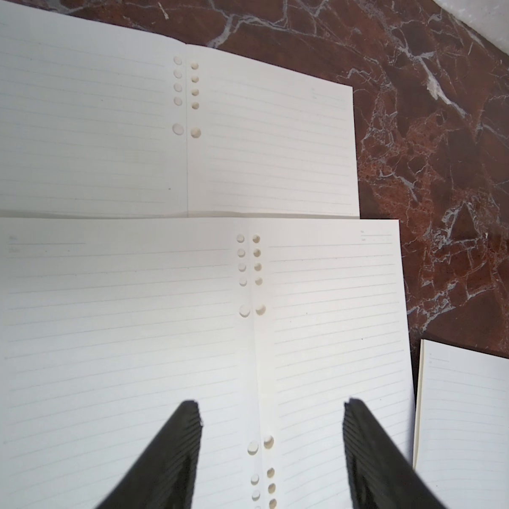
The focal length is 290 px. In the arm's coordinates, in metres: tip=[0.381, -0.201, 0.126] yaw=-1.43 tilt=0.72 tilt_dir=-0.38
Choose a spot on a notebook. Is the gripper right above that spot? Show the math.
Notebook: at (250, 317)
Spot straight below the gripper: (208, 354)
Offset right in the image ~ 0.029 m
Offset up in the image ~ 0.022 m
Image right, in the arm's axes = (cos(yaw), sin(yaw)) = (cos(-1.43), sin(-1.43)) = (0.140, -0.990)
Image up, in the arm's axes = (-sin(yaw), cos(yaw)) = (0.990, 0.140)
Move = offset right * image right + offset up * image up = 0.029 * (0.140, -0.990) + 0.022 * (0.990, 0.140) = (0.026, -0.026) m
Goal = tip + move = (0.381, -0.201) + (0.026, -0.026) = (0.407, -0.227) m
Distance to move = sqrt(0.026**2 + (-0.026)**2) = 0.037 m
Lined up (within 0.02 m)? 0.037 >= 0.02, so no
